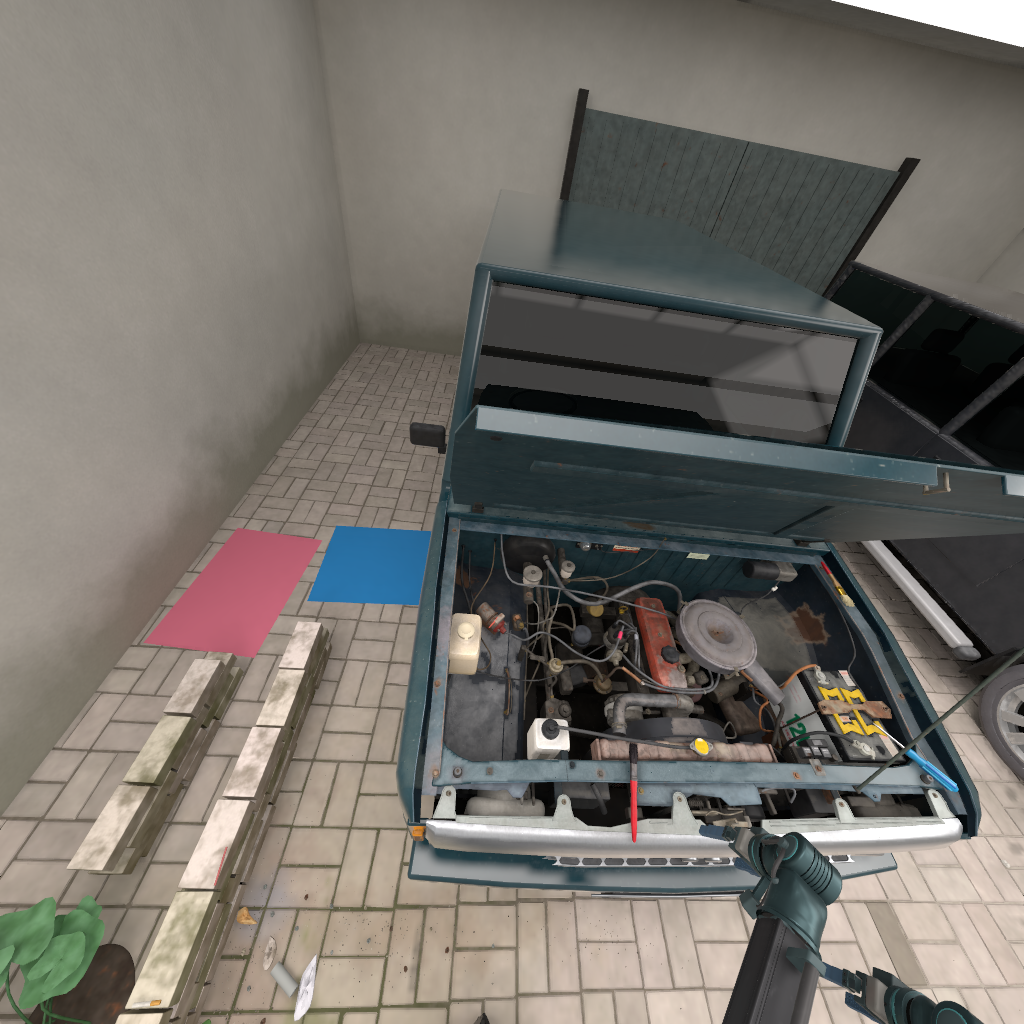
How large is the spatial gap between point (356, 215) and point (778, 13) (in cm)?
380.7

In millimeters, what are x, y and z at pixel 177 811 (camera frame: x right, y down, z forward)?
(-1315, 1177, 1496)

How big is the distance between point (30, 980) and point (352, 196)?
5112mm

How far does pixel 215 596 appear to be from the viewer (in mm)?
2137

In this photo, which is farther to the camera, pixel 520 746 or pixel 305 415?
pixel 305 415

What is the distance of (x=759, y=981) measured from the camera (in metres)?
0.489

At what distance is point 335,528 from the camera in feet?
8.504

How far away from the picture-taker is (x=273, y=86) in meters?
2.545

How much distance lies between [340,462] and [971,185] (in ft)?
20.899

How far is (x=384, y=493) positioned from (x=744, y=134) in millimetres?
4449

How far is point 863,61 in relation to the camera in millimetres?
3084

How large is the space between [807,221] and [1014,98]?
61.37 inches

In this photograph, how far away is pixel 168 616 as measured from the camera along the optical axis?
6.637ft

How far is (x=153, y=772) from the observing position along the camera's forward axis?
1.385 m

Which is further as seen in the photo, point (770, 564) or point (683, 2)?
point (683, 2)

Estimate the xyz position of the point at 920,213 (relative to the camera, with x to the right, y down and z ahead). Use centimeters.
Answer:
(403.7, -295.0, 376.1)

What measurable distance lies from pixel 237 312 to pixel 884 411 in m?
4.639

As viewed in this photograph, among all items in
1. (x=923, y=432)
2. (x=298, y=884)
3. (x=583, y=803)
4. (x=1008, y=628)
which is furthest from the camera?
(x=923, y=432)

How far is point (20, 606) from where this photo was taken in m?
1.413

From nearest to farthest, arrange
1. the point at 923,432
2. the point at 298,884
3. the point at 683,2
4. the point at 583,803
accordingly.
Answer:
the point at 583,803
the point at 298,884
the point at 923,432
the point at 683,2

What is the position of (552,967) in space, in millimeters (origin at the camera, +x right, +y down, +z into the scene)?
(143, 1610, 1345)

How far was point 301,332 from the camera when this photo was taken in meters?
3.246

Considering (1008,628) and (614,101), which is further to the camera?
(614,101)
